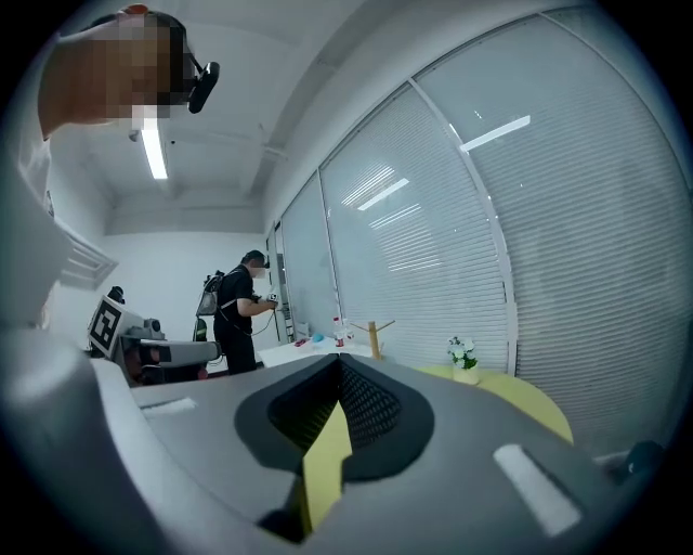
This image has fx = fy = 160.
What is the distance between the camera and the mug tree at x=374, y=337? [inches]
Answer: 18.5
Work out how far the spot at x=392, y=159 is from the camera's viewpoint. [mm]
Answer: 856
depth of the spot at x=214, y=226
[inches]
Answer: 96.1
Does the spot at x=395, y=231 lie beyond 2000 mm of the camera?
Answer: No.
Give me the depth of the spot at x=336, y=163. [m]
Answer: 1.257
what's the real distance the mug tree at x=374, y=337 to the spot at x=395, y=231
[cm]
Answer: 64.1
